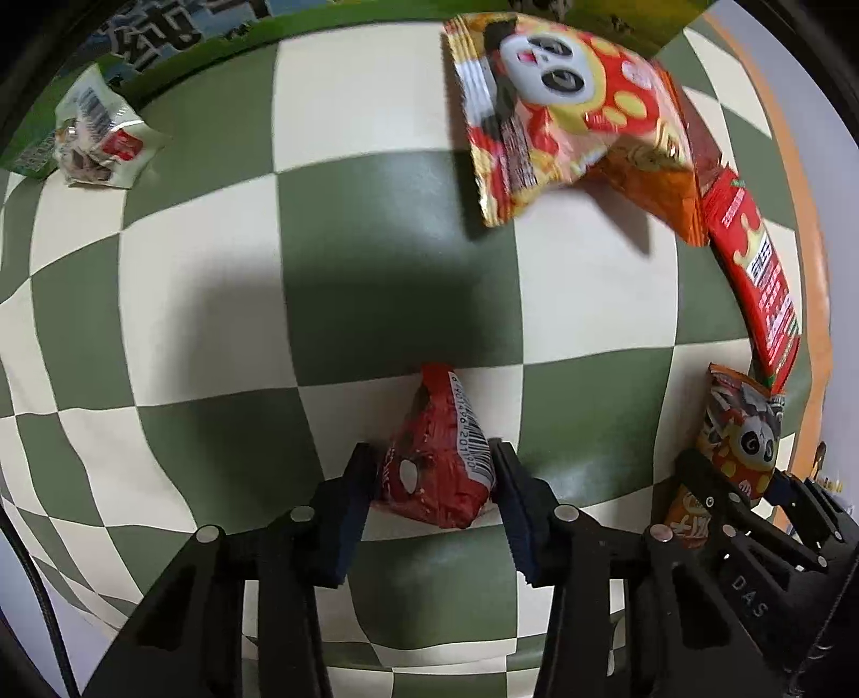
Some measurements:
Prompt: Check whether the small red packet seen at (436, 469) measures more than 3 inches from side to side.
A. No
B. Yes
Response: A. No

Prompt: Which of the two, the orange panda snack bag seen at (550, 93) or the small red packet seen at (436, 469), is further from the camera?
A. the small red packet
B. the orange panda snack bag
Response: A. the small red packet

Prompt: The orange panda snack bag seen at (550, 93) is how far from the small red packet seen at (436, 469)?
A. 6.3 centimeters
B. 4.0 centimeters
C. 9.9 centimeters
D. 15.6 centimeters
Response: C. 9.9 centimeters

